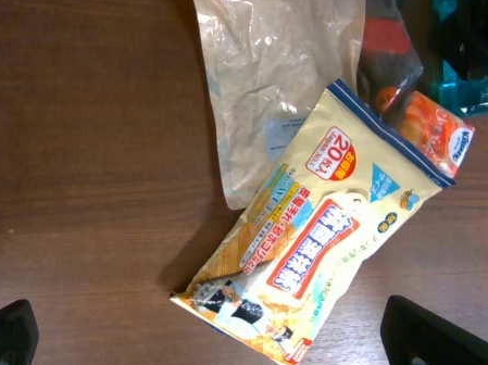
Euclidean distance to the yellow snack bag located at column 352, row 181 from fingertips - 0.215 m
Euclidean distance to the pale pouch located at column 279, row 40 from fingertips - 0.253 m
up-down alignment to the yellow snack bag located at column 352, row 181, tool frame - down: 0.041 m
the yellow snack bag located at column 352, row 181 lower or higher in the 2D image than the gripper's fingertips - higher
